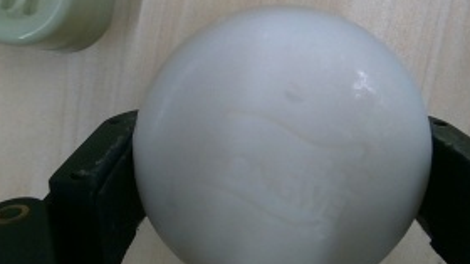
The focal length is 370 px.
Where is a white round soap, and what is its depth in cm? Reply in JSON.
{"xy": [282, 133], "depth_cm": 7.0}
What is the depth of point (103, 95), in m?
0.148
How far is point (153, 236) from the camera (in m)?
0.157
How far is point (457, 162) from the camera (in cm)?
7.6
